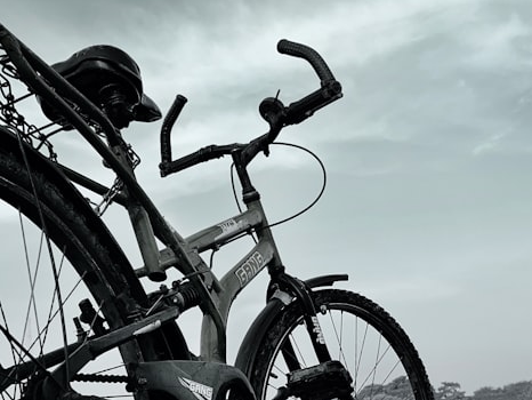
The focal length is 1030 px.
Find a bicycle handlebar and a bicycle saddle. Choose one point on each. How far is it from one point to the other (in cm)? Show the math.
Bicycle handlebar: at (265, 110), depth ≈ 204.2 cm
Bicycle saddle: at (107, 85), depth ≈ 160.5 cm
Offset in the image plane ≈ 24.5 cm
Depth offset = 204.2 - 160.5 = 43.7 cm
Straight-line distance = √(offset in the image plane² + depth offset²) = √(24.5² + 43.7²) = 50.1 cm
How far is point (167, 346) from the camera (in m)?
1.57
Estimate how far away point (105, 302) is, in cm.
149.4
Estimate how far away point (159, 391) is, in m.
1.53
